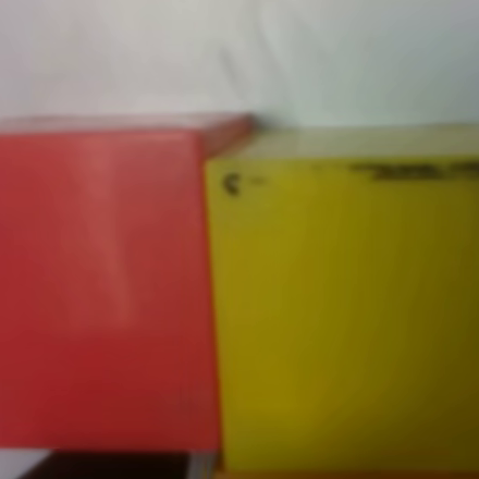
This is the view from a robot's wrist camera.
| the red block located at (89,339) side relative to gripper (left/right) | left |
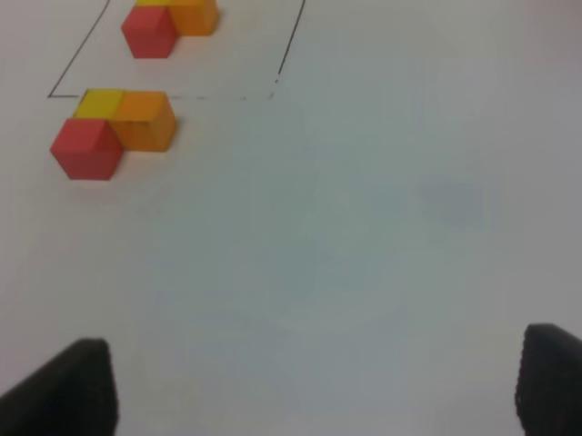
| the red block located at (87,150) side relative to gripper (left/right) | left |
